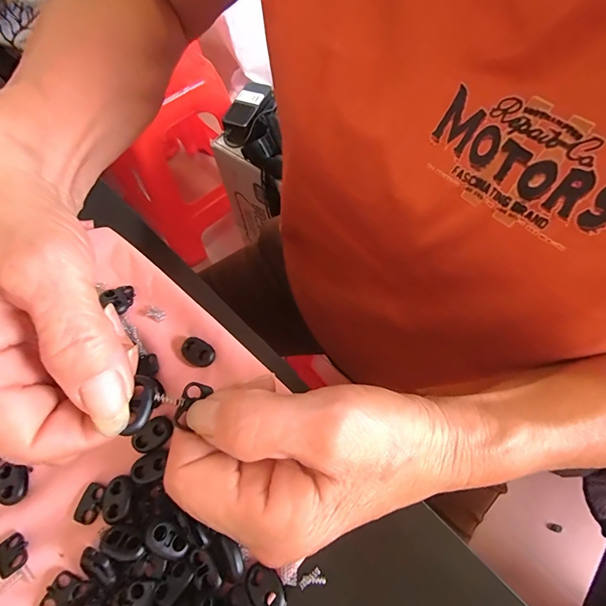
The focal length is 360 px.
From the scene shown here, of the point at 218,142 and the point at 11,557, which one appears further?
the point at 218,142

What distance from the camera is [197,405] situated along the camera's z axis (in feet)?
0.448

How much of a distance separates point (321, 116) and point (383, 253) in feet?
0.298

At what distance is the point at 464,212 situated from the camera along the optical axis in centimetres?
17.7

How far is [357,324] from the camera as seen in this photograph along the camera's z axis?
313 mm

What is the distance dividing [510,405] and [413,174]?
4.82 inches

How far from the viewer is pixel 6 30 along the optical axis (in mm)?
597

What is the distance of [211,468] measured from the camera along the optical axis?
12.6 centimetres

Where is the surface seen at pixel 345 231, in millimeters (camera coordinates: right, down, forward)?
(30, -50, 247)

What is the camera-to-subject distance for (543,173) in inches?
5.84

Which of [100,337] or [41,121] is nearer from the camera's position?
[100,337]

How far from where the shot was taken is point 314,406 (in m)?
0.119

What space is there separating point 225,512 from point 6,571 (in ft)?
0.440

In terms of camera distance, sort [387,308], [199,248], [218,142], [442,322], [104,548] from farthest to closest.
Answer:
[199,248], [218,142], [387,308], [442,322], [104,548]

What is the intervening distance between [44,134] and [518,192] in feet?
0.708

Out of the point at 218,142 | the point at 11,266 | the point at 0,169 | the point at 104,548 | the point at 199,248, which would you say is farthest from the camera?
the point at 199,248

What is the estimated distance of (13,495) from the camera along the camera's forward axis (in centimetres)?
18.4

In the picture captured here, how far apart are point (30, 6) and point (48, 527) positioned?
749mm

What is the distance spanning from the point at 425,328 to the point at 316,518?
0.529 feet

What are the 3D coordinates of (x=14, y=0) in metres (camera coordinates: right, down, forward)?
(-0.436, -0.459, 0.544)

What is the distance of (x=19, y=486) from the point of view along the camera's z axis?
0.611ft

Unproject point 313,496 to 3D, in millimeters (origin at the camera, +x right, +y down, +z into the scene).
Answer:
(4, 64, 118)

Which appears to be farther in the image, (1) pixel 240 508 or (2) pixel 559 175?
(2) pixel 559 175
